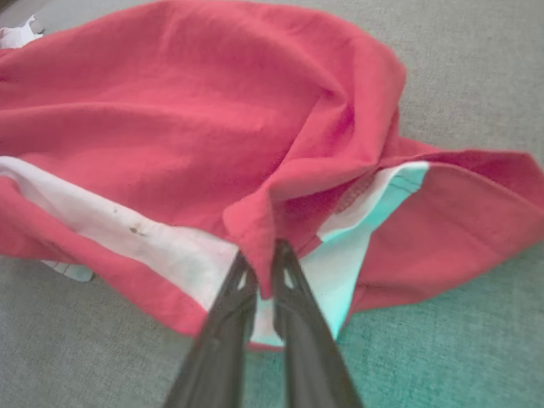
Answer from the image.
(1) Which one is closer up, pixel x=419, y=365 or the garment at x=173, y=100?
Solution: pixel x=419, y=365
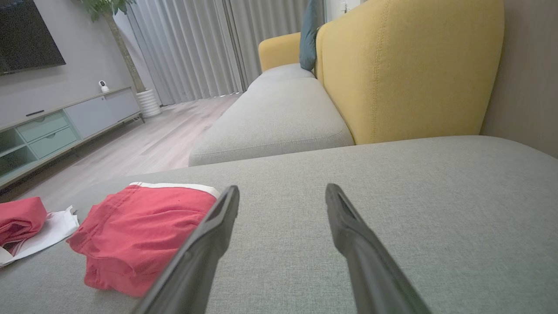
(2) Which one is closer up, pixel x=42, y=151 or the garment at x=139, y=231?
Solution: the garment at x=139, y=231
